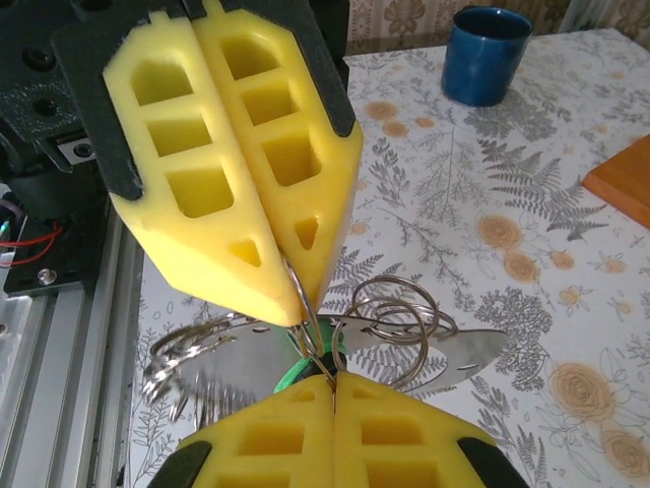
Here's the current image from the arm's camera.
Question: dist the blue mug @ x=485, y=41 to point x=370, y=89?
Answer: 15.0 cm

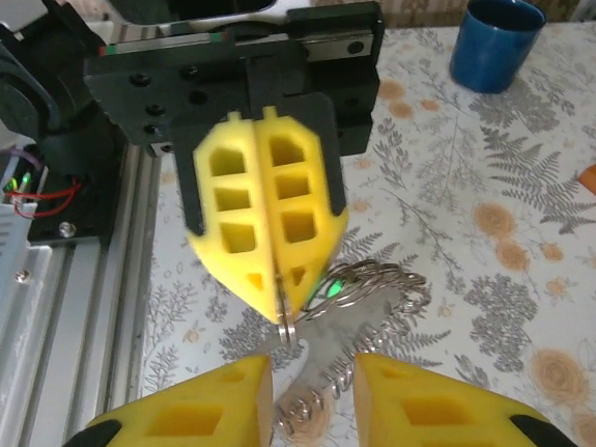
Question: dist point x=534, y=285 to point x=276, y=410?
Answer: 24.0 cm

